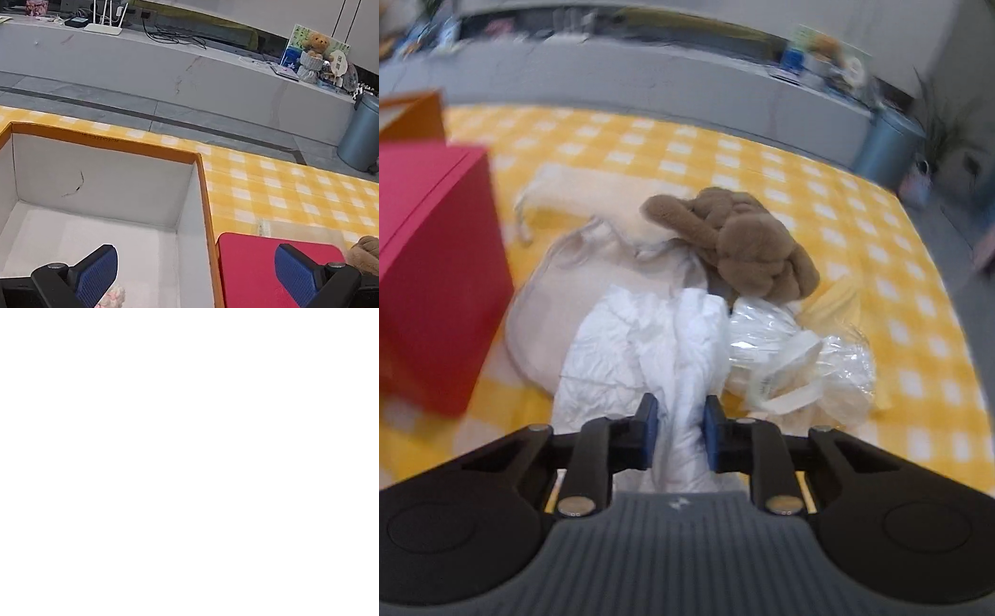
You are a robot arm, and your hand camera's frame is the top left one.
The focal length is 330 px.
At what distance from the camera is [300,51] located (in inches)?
69.54

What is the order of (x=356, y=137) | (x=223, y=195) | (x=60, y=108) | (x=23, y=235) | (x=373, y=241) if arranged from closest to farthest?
(x=23, y=235) → (x=373, y=241) → (x=223, y=195) → (x=60, y=108) → (x=356, y=137)

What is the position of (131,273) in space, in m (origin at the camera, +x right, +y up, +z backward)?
(-0.061, -0.124, -0.319)

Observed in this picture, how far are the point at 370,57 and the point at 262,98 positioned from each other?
0.818 m

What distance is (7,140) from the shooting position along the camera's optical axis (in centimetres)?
30.8

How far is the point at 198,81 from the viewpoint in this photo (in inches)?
65.47

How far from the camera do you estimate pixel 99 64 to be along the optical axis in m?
1.608

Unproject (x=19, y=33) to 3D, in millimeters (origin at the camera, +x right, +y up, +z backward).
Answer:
(-912, 657, -1496)

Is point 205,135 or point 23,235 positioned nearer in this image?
point 23,235

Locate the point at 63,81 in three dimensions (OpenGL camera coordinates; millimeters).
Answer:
(-682, 395, -1648)

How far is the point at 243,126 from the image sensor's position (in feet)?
5.657

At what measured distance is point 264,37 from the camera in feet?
5.827

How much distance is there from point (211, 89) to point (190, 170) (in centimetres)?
138.5

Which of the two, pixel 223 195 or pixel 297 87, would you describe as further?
pixel 297 87

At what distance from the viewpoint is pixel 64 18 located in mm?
1638

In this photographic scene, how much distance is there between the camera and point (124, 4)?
1.637 metres

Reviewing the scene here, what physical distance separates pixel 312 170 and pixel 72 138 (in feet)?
1.588

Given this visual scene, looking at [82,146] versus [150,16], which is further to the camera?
[150,16]

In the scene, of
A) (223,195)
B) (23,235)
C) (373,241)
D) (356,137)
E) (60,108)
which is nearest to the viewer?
(23,235)

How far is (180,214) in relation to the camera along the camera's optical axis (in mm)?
377

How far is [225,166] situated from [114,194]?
9.91 inches

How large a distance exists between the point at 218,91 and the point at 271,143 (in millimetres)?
388

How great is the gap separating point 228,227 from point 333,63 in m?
1.650
